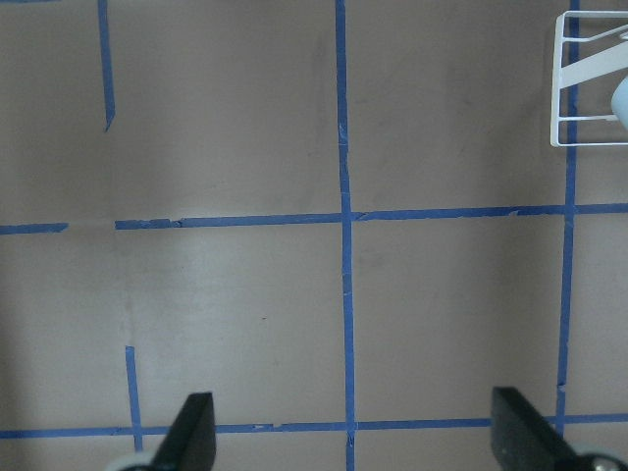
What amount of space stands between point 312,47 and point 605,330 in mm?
440

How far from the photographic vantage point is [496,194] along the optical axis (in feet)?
1.586

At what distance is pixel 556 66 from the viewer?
45.9 centimetres

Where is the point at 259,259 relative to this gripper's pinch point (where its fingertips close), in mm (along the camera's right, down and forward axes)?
(-73, -32, 336)

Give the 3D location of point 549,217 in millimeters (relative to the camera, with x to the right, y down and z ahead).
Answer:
(248, -19, 486)

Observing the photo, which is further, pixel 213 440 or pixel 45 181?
pixel 45 181

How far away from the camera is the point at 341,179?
0.484 m

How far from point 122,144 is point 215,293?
0.614ft

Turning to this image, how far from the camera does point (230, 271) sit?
0.499 m

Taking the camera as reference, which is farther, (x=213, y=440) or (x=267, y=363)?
(x=267, y=363)

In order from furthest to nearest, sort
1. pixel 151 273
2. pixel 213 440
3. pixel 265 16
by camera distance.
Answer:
pixel 151 273
pixel 265 16
pixel 213 440

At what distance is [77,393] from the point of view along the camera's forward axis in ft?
1.704

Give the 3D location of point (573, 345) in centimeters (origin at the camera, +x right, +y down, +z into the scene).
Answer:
(28.5, 12.2, 50.3)

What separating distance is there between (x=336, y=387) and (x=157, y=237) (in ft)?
0.845

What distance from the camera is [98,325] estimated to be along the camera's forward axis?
1.668 feet

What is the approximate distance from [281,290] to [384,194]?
0.153m

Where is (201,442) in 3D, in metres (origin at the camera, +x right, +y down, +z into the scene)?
(-0.032, 0.059, 0.129)

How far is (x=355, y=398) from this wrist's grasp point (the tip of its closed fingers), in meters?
0.379

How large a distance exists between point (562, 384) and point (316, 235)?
0.322m

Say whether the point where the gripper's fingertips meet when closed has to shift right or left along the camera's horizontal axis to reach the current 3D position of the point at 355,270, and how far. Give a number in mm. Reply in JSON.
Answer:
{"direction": "right", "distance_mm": 31}

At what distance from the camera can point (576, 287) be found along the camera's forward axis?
1.624ft

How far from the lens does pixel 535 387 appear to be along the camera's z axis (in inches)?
20.09

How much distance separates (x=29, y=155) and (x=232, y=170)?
0.712ft

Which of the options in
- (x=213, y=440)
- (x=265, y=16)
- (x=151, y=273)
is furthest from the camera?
(x=151, y=273)

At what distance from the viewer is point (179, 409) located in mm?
520

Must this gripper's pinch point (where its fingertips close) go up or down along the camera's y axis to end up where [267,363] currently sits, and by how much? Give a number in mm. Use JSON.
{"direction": "down", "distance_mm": 86}

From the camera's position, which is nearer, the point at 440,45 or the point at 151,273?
the point at 440,45
